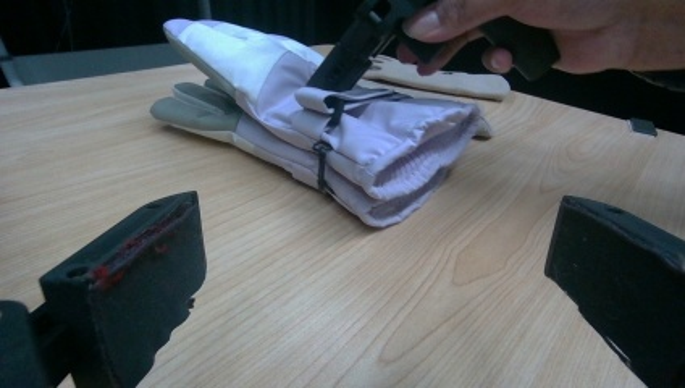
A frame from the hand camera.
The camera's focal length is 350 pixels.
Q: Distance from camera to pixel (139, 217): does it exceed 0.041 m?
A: yes
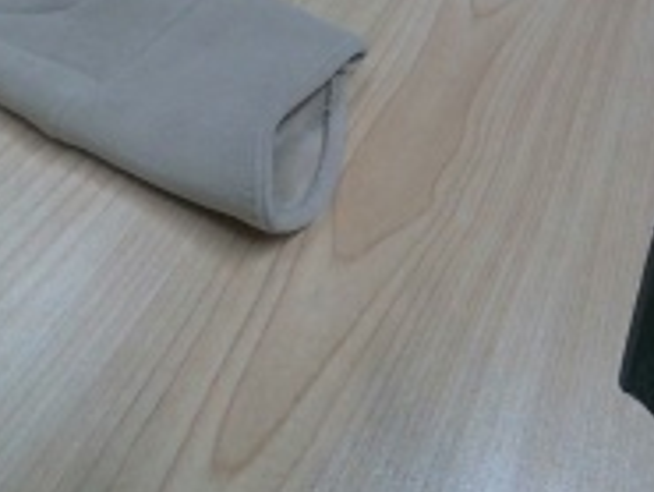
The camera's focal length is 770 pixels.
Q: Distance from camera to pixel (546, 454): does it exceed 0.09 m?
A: yes
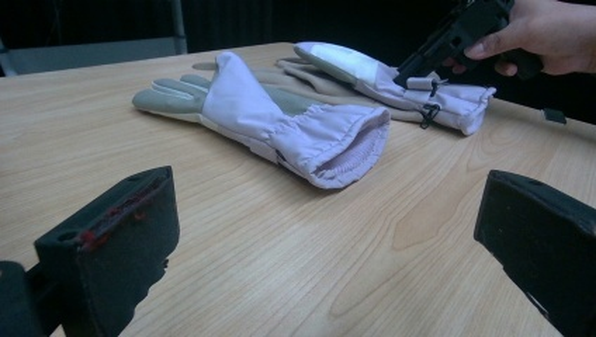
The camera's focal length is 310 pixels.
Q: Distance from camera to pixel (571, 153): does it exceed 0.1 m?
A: yes
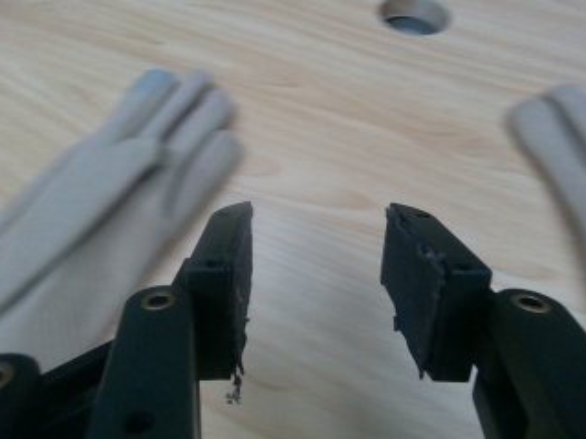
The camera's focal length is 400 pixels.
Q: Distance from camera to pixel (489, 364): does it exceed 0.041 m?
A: yes
